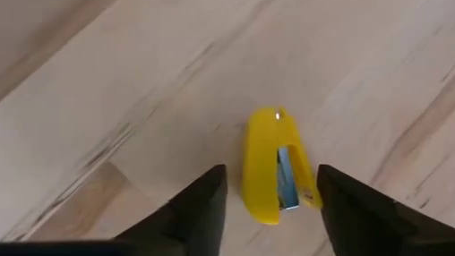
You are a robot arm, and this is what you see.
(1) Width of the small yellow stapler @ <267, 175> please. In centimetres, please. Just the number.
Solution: 2.4
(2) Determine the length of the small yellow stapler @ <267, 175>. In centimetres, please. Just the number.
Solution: 3.5
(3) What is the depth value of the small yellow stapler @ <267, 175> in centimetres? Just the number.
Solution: 9.4
